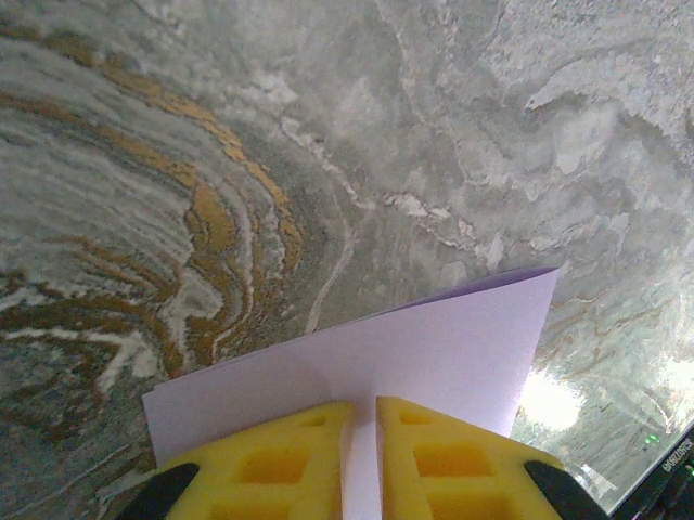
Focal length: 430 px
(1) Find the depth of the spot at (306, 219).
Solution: About 2.7 in
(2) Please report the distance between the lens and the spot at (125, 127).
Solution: About 1.9 in
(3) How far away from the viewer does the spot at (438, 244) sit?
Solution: About 3.5 in
